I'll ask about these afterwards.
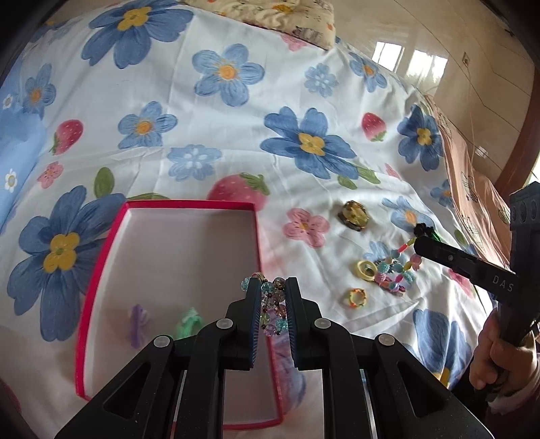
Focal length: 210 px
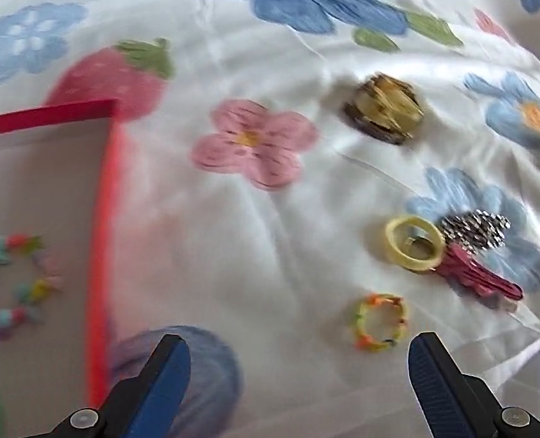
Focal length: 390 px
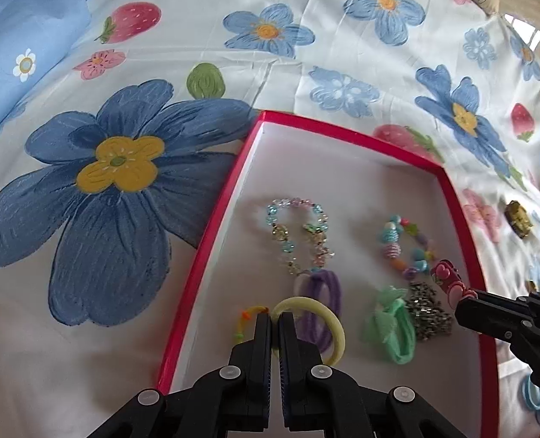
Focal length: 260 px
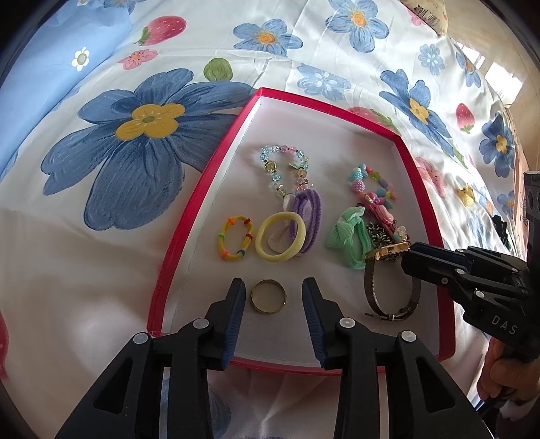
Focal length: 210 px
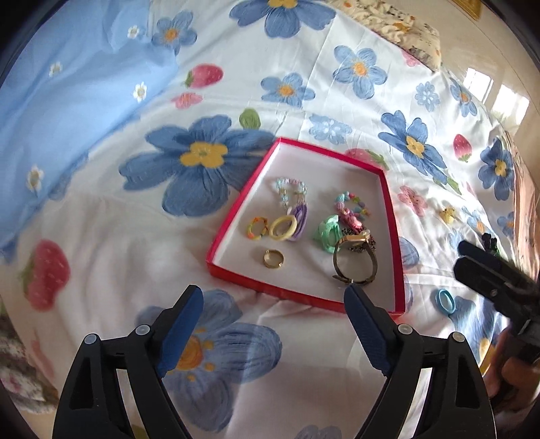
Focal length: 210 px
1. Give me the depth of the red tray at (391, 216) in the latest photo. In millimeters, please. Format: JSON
{"value_mm": 328}
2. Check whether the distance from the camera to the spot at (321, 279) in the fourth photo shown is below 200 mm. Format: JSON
{"value": true}
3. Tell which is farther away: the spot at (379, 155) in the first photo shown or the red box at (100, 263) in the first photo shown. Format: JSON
{"value": "spot at (379, 155) in the first photo shown"}
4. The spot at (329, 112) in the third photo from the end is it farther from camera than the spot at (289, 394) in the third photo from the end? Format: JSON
{"value": true}
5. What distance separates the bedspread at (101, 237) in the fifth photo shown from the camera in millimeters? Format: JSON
{"value_mm": 235}
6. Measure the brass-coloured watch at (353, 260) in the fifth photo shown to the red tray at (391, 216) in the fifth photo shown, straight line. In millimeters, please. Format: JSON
{"value_mm": 128}
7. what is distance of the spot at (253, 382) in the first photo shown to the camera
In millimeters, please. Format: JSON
{"value_mm": 179}
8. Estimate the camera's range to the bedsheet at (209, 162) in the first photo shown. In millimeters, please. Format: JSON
{"value_mm": 404}
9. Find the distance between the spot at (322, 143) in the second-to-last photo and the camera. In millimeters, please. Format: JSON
{"value_mm": 227}
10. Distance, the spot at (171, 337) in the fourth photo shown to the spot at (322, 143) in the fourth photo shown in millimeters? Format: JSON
{"value_mm": 234}
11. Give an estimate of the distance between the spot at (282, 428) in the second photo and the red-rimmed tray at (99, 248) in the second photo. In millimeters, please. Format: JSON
{"value_mm": 125}
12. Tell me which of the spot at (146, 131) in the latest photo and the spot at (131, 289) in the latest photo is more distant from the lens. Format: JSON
{"value": "spot at (146, 131) in the latest photo"}
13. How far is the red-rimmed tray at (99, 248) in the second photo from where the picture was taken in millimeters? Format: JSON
{"value_mm": 189}
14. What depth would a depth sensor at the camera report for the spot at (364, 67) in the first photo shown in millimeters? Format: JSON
{"value_mm": 493}
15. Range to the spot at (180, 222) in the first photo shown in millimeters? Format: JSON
{"value_mm": 297}
